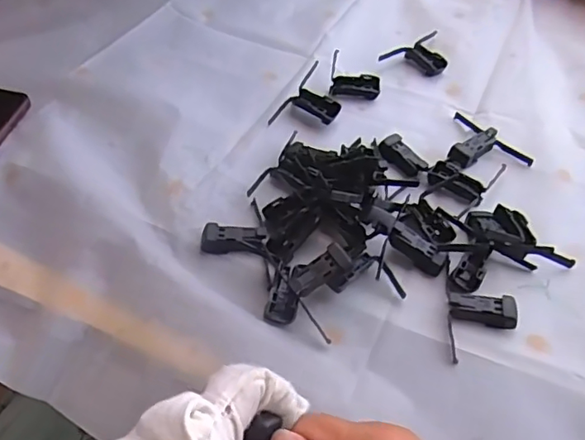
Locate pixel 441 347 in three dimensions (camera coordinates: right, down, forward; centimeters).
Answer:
(10.1, 8.7, 37.2)

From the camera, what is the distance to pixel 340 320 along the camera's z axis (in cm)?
37.9

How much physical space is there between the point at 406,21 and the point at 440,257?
33.2 centimetres

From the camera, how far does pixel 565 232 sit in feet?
1.43

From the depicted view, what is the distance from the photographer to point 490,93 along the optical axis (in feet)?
1.77

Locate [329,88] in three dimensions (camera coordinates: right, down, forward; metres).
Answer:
(0.036, -0.130, 0.538)

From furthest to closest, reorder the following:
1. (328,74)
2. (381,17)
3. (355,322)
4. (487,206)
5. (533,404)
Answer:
(381,17)
(328,74)
(487,206)
(355,322)
(533,404)

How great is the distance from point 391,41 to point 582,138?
0.710 feet

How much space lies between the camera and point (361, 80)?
1.756ft

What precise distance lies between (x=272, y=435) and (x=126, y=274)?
172 millimetres

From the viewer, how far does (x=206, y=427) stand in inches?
8.52

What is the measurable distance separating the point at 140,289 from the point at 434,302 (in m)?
0.21

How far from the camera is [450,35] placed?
1.939 feet

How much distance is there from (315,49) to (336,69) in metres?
0.05

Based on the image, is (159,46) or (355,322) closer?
(355,322)

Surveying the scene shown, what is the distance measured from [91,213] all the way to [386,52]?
0.34 m

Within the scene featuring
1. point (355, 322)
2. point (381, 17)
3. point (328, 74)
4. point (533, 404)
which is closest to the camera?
point (533, 404)

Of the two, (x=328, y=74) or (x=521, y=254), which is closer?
(x=521, y=254)

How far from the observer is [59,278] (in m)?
0.39

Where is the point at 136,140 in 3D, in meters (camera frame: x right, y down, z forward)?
(-0.136, -0.069, 0.477)

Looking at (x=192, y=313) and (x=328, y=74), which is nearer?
(x=192, y=313)

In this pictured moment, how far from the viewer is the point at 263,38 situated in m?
0.59

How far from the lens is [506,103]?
530 millimetres
